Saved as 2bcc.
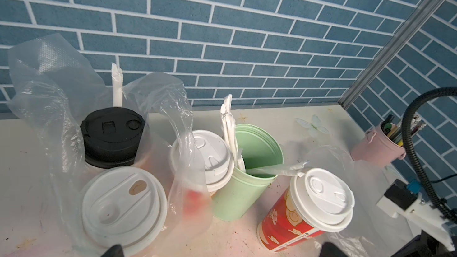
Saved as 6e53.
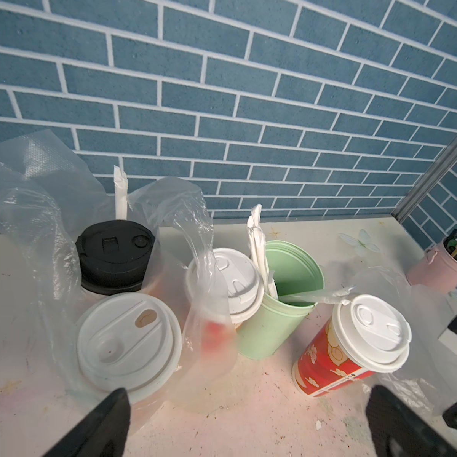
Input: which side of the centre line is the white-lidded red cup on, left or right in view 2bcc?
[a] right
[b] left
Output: a
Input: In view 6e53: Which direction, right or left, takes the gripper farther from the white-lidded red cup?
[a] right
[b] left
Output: b
